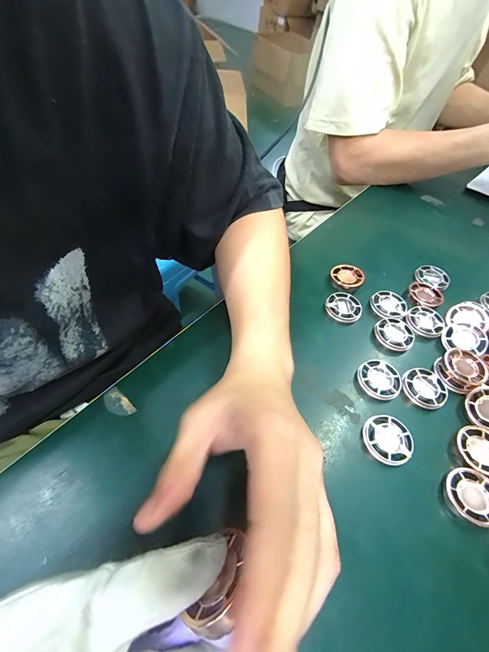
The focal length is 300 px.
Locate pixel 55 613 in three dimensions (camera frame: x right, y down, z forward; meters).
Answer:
(-0.076, 0.115, 0.122)

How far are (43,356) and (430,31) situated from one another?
67.7 cm

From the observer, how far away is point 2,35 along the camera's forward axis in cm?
15.1

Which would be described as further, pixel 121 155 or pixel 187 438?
pixel 121 155

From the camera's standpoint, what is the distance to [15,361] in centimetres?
24.6

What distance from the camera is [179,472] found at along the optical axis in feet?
0.503

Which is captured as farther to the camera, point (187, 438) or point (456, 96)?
point (456, 96)

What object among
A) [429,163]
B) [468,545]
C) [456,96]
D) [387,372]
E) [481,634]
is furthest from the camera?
[456,96]

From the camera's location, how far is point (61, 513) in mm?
213

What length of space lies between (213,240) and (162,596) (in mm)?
290

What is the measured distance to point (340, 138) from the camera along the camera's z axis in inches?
19.18

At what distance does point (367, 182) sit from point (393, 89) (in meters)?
0.131

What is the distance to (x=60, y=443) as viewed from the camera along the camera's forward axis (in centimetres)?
24.7

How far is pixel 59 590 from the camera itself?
0.419 ft

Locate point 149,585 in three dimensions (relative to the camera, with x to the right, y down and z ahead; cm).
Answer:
(-4.1, 11.1, 13.0)

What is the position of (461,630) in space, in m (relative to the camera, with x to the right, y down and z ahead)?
(0.140, 0.196, 0.196)

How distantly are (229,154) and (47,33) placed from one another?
15.5 centimetres

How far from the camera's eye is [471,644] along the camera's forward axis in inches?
7.54

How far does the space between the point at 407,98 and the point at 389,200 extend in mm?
206

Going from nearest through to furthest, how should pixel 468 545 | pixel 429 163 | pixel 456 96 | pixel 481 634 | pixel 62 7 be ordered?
pixel 62 7 < pixel 481 634 < pixel 468 545 < pixel 429 163 < pixel 456 96

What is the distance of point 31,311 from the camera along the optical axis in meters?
0.247

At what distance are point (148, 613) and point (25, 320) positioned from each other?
8.47 inches

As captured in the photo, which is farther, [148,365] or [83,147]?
[148,365]
